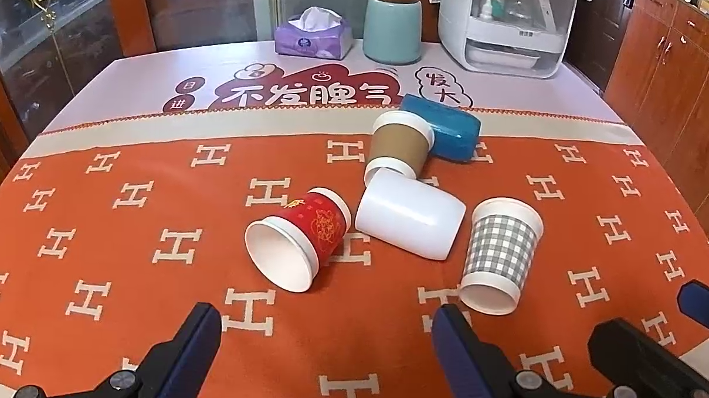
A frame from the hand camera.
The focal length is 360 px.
Query: gripper aperture needed for the red paper cup at pixel (x=289, y=243) in inches? Number only.
Result: 2.3
Query: Give me a length estimate for the red paper cup at pixel (x=289, y=243). Answer in inches. Number only.
Result: 3.9
Query: Give me the depth of the teal canister at pixel (x=394, y=11). Answer in inches. Number only.
Result: 22.7
Query: For the log: distance between the brown cup at pixel (x=403, y=137) and the teal canister at pixel (x=394, y=11) in inches? Number only.
Result: 13.4
